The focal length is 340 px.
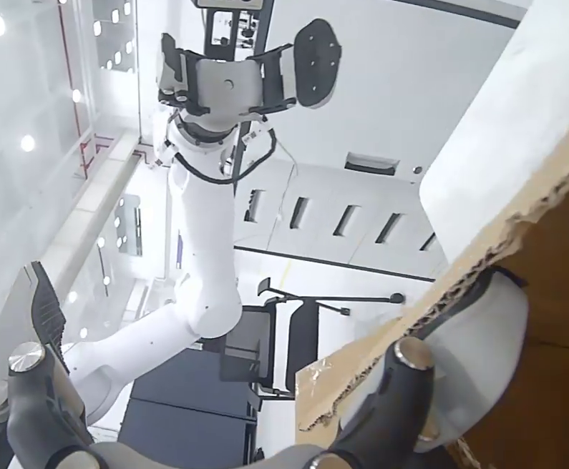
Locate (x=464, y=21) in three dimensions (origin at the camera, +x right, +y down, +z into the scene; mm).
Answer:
(351, -413, 727)

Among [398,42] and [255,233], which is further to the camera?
[255,233]

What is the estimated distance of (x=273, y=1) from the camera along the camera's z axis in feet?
2.031

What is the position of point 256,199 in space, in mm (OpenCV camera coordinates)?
(-81, -81, 940)

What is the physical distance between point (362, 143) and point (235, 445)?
276.2 cm

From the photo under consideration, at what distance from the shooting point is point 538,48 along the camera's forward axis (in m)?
0.408

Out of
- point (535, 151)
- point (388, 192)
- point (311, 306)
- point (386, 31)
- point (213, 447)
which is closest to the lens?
point (535, 151)

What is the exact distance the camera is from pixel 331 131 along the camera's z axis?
0.824 metres

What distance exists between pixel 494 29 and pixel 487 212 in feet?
1.660

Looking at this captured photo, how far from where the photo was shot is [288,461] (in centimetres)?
6.2

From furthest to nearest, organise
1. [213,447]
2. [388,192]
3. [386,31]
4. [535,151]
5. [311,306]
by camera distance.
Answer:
1. [213,447]
2. [311,306]
3. [388,192]
4. [386,31]
5. [535,151]

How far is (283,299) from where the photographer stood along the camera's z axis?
168.7 centimetres

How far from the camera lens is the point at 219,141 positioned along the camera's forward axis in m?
0.356

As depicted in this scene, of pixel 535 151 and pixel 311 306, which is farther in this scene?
pixel 311 306

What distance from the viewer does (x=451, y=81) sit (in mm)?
796

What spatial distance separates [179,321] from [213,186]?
27.0cm

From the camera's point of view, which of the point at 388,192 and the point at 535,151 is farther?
the point at 388,192

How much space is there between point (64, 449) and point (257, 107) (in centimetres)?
27.2

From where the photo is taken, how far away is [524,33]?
428 millimetres

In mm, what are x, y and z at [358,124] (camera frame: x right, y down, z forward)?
(161, -240, 820)

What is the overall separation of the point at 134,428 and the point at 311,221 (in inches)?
104.07

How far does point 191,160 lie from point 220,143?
1.43 inches

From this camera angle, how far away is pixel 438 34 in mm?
736
